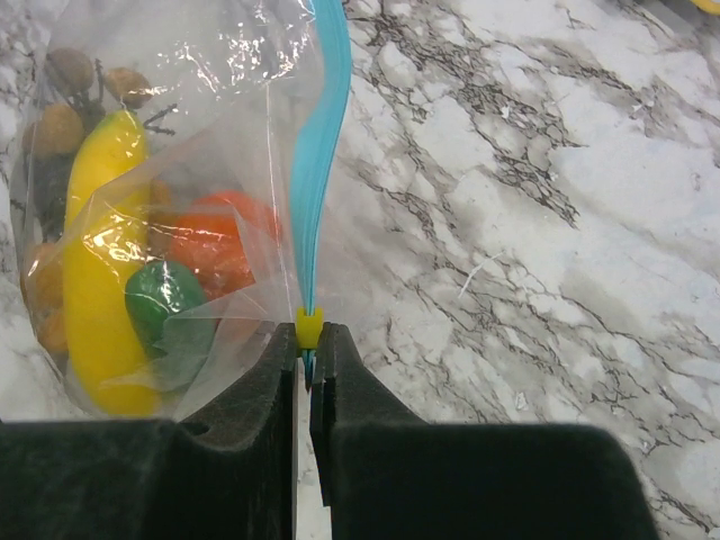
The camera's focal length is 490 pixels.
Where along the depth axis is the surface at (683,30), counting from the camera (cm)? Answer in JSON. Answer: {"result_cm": 33.9}
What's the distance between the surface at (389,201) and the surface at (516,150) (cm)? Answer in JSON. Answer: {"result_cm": 9.1}
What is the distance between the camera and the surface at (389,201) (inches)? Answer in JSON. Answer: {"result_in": 12.7}
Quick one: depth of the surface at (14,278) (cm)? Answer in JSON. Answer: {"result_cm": 32.6}
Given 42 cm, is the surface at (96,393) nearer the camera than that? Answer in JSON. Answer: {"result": true}
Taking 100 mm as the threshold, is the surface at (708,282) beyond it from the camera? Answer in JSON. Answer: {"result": true}
